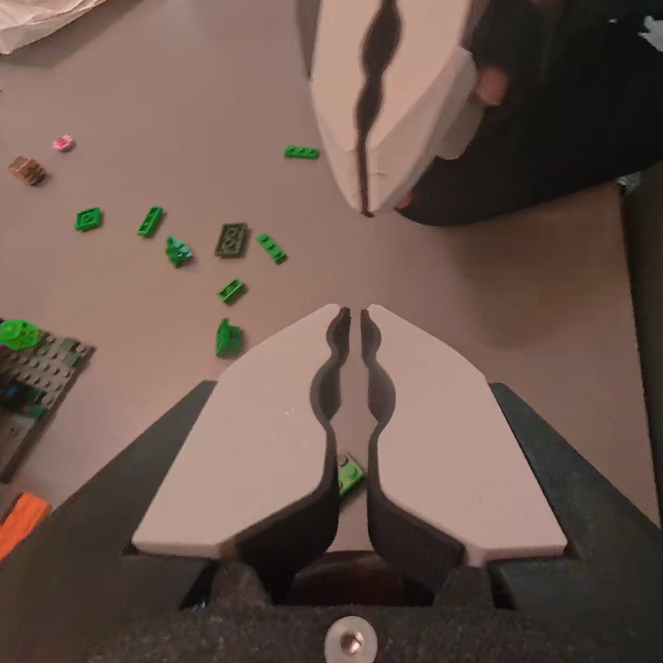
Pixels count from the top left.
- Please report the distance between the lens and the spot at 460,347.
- ~211mm
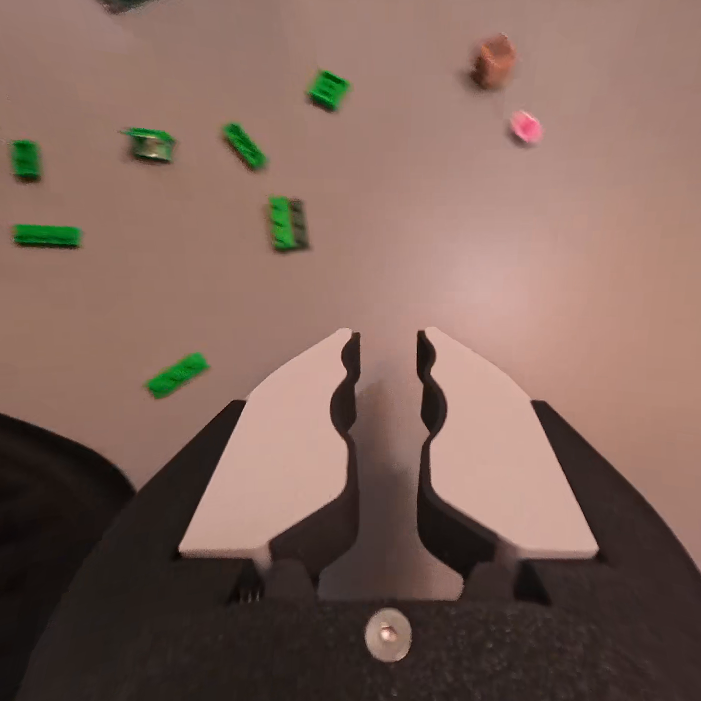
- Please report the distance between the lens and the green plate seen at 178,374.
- ~172mm
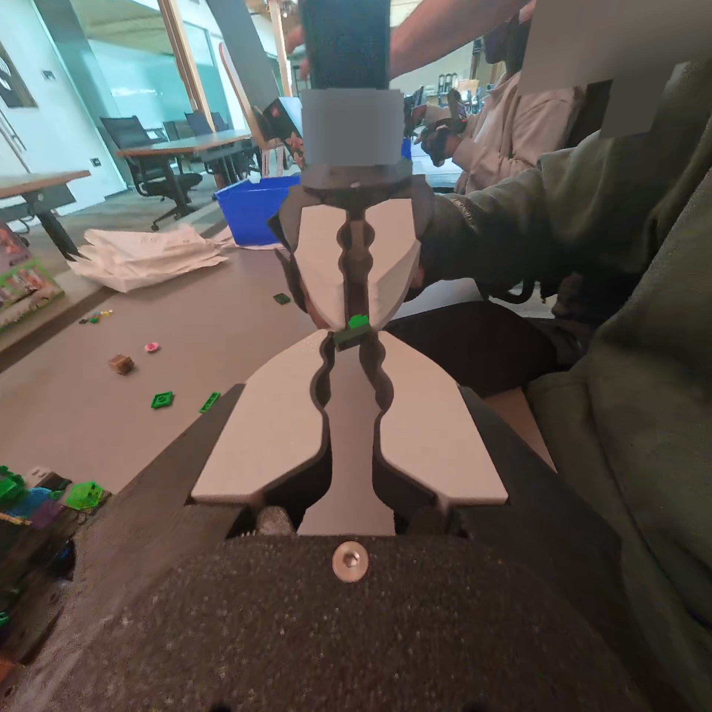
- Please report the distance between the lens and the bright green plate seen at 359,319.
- ~128mm
